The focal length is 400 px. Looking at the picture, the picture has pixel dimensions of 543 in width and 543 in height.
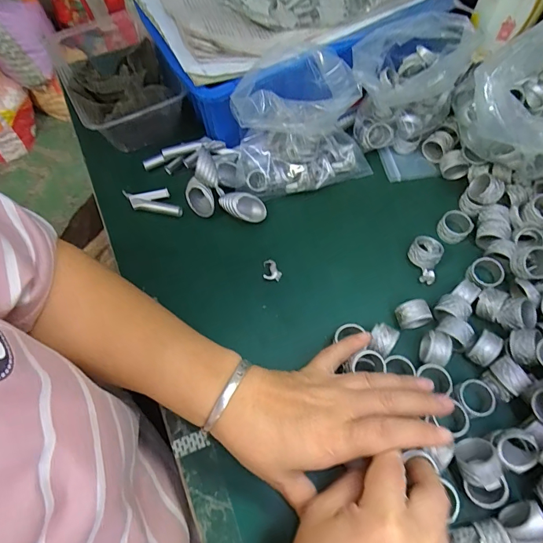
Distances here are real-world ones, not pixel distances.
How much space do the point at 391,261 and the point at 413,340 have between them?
0.077 meters

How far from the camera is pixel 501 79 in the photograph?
30.7 cm

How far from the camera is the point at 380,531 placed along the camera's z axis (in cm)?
20.3

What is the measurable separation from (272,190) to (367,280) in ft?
0.429

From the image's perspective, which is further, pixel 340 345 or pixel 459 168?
pixel 459 168

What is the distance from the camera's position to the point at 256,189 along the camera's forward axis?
39.8 centimetres

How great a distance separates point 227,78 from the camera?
366mm

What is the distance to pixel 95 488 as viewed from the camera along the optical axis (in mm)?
205

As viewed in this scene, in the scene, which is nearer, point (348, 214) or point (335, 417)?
point (335, 417)

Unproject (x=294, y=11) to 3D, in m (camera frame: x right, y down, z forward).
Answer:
(0.022, -0.247, 0.377)

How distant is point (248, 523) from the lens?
286 millimetres

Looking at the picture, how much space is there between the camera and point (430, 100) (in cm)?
38.2

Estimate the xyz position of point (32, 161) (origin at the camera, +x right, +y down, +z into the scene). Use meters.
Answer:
(-0.977, -0.448, 1.621)

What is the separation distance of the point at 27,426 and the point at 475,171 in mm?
410

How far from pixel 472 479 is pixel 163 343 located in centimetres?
23.1

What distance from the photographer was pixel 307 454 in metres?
0.250

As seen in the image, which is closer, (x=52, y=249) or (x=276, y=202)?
(x=52, y=249)

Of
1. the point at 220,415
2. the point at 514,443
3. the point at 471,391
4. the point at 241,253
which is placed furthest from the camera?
the point at 241,253

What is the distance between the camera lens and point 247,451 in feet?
0.829

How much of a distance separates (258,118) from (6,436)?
30.2 centimetres

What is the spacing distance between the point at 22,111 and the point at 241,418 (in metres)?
1.832

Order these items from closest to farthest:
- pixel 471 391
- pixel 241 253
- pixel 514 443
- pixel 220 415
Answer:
pixel 220 415
pixel 514 443
pixel 471 391
pixel 241 253

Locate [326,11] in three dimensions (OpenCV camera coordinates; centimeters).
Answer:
(5.3, -25.1, 38.3)
